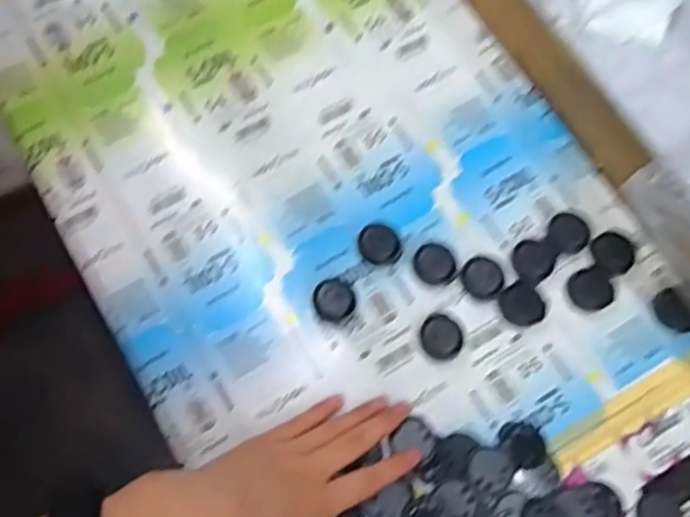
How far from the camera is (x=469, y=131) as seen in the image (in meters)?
0.51

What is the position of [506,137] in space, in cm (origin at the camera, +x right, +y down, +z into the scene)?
(11.7, -8.8, 50.8)

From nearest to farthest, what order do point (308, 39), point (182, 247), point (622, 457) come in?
point (622, 457), point (182, 247), point (308, 39)

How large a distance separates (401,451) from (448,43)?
11.86 inches

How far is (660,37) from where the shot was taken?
45.4 centimetres

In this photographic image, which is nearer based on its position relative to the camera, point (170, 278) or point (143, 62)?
point (170, 278)

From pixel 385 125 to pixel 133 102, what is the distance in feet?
0.60

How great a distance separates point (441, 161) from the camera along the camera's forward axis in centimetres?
50.0

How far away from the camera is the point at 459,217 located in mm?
487

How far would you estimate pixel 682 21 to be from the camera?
46.9 cm

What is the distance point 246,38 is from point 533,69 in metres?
0.21

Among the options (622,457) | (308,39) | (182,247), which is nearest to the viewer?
(622,457)

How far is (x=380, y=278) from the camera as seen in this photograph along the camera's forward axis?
0.47 meters

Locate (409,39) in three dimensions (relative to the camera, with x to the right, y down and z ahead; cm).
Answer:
(4.9, -16.5, 53.3)

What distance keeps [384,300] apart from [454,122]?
0.14 m

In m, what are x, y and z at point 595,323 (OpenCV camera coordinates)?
(0.166, 0.044, 0.463)

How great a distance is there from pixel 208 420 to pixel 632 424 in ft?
0.88

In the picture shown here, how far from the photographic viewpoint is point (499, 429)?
1.444 feet

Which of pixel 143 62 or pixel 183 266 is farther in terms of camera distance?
pixel 143 62

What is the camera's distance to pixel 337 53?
52.9 cm

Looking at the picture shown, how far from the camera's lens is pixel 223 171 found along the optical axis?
49.7 centimetres

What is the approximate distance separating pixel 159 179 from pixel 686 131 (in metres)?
0.34
